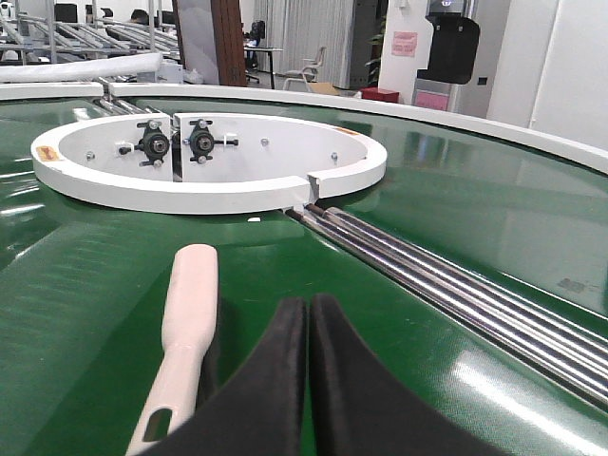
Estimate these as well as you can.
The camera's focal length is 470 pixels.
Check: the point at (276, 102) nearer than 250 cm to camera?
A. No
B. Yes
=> B
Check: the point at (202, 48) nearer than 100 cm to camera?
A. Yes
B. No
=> B
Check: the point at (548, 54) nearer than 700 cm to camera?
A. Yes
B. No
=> A
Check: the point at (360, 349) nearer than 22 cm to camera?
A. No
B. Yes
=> B
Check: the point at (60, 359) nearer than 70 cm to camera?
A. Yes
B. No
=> A
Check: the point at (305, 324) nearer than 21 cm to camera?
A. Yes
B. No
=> A
